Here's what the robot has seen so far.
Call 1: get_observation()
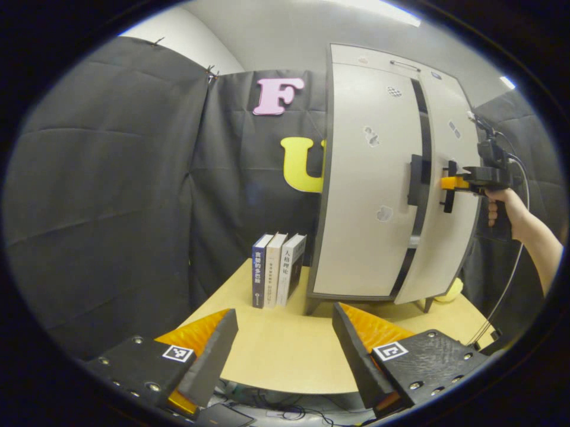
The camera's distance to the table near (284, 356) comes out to 0.38 metres.
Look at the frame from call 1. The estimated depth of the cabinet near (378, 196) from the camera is 0.46 metres.
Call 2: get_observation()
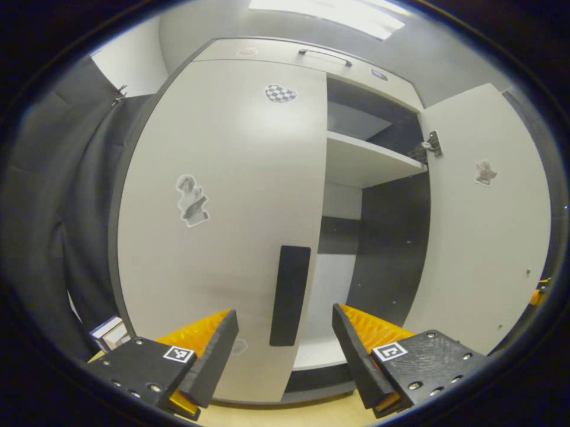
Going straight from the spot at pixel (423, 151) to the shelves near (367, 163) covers 0.14 metres.
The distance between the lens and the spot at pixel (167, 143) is 0.20 metres.
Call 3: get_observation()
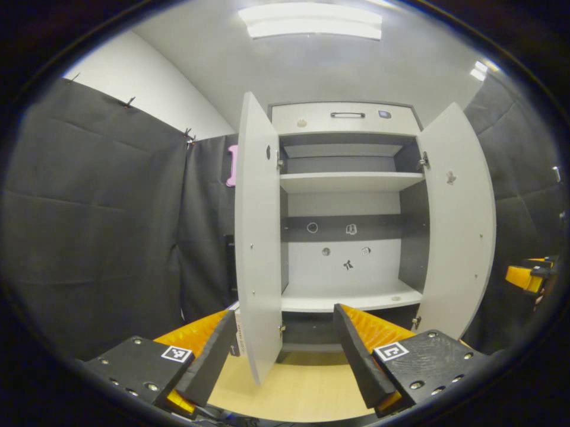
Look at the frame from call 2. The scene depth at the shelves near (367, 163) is 0.35 metres.
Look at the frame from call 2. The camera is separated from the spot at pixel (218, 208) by 0.21 metres.
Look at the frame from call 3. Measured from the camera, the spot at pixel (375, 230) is 0.79 metres away.
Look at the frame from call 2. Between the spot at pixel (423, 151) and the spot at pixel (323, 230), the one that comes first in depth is the spot at pixel (423, 151).
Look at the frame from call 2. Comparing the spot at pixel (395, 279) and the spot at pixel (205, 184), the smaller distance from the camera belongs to the spot at pixel (205, 184).
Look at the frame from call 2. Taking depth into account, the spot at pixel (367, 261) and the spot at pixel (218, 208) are 0.45 metres apart.
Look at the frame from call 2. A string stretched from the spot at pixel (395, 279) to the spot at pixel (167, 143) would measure 0.52 metres.
